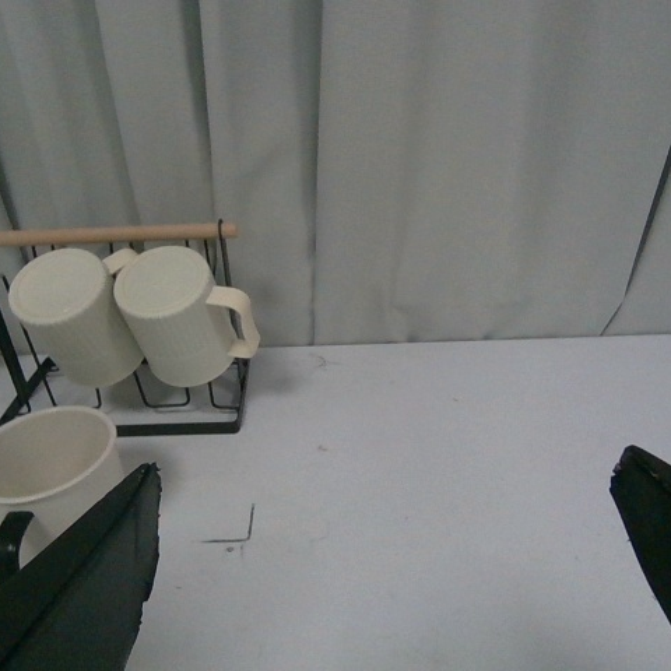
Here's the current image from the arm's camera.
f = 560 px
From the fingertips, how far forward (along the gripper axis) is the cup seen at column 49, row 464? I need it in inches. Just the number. 9.3
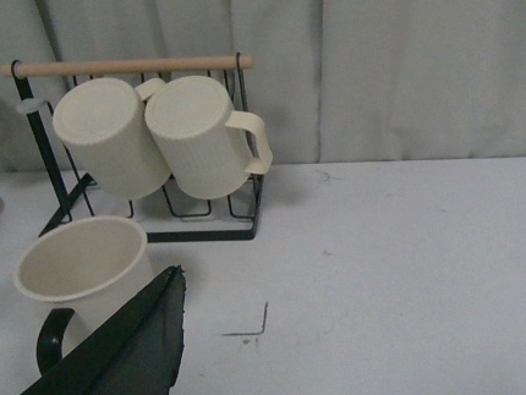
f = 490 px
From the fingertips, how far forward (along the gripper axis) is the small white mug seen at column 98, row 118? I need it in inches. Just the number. 11.8
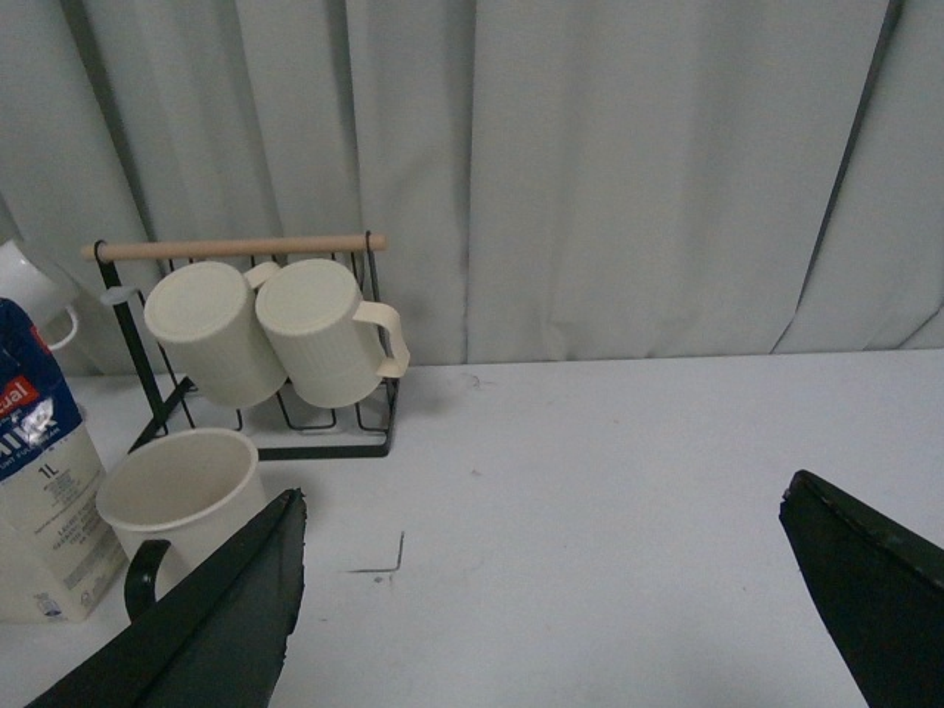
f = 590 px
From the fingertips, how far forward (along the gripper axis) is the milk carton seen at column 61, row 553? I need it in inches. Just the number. 6.9
